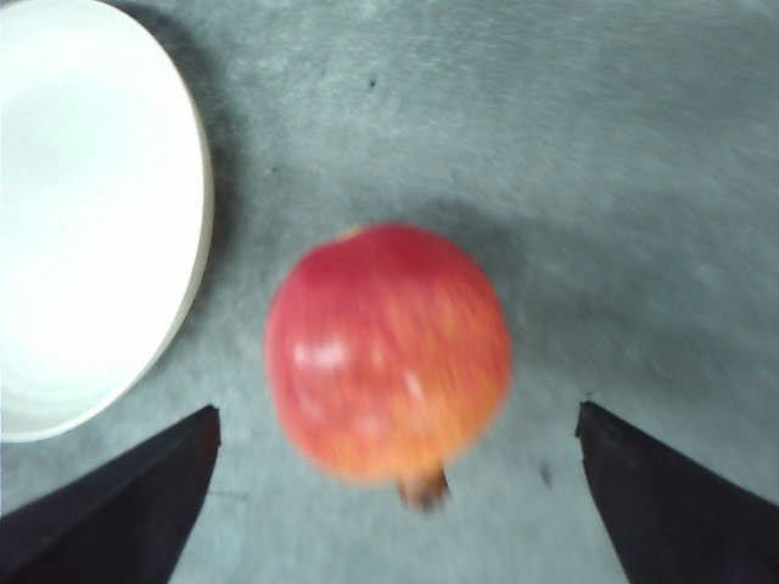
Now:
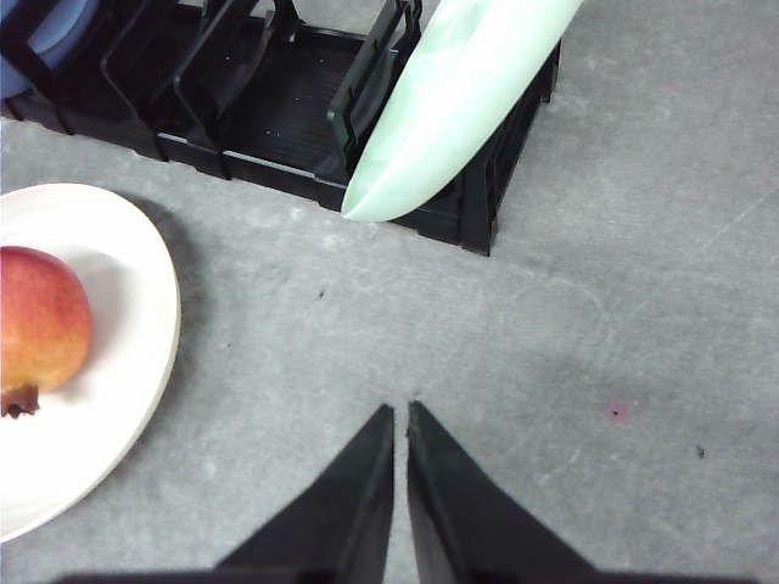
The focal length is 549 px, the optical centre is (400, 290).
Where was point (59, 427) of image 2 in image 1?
[112, 294]
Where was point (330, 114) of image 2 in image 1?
out of view
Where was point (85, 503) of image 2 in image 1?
[163, 368]
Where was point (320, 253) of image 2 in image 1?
[361, 27]
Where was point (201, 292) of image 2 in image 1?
[225, 110]
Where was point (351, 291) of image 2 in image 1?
[410, 71]
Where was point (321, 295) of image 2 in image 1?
[373, 83]
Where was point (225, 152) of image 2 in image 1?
out of view
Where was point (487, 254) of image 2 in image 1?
out of view
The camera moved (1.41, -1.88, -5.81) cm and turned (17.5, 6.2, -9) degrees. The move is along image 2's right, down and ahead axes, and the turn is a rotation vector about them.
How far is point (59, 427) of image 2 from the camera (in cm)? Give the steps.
In image 1: (112, 294)
Lens distortion: small
With the camera's turn undone = (112, 294) rotated by (-17.5, -6.2, 9) degrees = (7, 417)
Parallax in x = 7 - 59 = -52 px
Pixels from centre = 7 - 400 = -393 px
Depth = (focal length * move right - pixels from centre * move ahead) / parallax = (549 * 1.41 - (-393) * (-5.81)) / (-52) = (774.09 - 2283.33) / (-52) = -1509.24 / (-52) = 29.0 cm
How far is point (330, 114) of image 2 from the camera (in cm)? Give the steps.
In image 1: out of view, so can't triangulate
Depth ~ 25.6 cm
